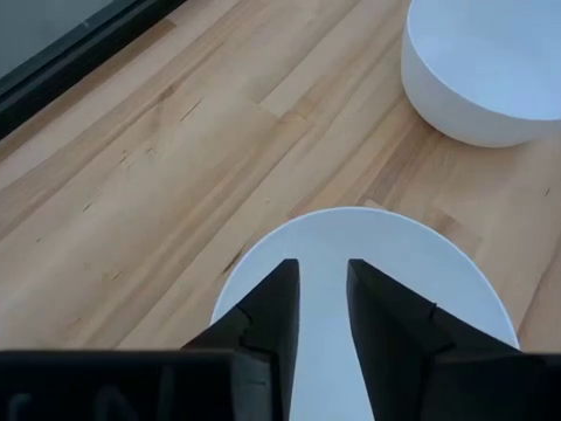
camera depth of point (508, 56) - 13.3 inches.
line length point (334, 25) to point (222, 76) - 4.9 inches.
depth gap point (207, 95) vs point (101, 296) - 2.8 inches.
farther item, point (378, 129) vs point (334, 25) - Point (334, 25).
